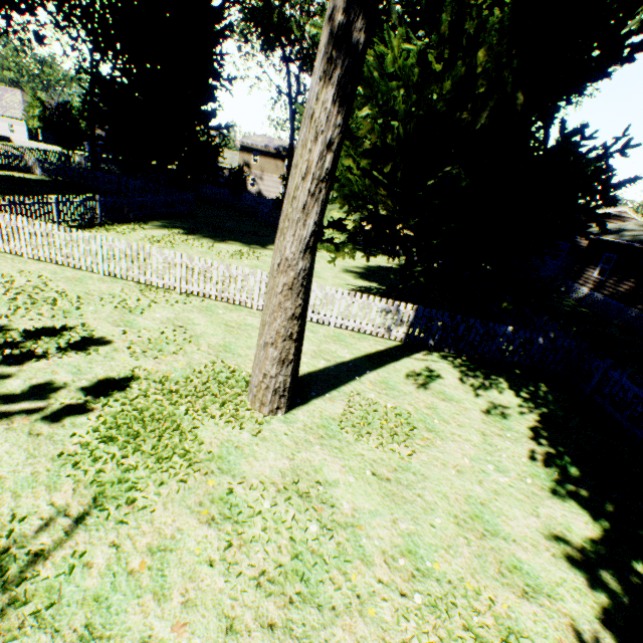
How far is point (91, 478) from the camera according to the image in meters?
4.22

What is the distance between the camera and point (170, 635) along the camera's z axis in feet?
9.86

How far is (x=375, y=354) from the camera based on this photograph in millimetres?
9133

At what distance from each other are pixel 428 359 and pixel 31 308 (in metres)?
10.4

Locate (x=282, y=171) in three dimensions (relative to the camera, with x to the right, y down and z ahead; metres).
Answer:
(-5.90, -22.92, 49.06)

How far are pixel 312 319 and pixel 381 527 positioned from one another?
6.51 metres

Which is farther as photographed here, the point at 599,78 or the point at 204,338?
the point at 599,78

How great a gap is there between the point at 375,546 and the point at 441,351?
23.4ft

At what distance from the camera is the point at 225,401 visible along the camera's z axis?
6016 mm

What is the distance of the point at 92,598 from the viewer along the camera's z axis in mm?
3137

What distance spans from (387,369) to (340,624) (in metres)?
5.69

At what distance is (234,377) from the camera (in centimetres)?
677

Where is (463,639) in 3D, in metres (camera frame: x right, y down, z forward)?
(1.50, 3.36, 3.40)

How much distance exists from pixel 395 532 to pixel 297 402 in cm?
288

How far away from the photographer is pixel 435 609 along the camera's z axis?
11.9ft

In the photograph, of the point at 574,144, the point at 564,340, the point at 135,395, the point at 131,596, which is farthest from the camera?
the point at 564,340

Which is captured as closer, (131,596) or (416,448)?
(131,596)

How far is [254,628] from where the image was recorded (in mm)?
3174

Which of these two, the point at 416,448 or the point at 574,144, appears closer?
the point at 416,448

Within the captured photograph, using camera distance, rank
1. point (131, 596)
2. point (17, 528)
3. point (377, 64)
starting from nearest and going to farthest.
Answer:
point (131, 596) < point (17, 528) < point (377, 64)

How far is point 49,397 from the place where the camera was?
5.33m

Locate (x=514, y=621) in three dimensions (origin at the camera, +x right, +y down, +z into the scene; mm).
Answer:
(2217, 3438, 3686)

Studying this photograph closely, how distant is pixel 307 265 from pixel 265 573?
3990mm
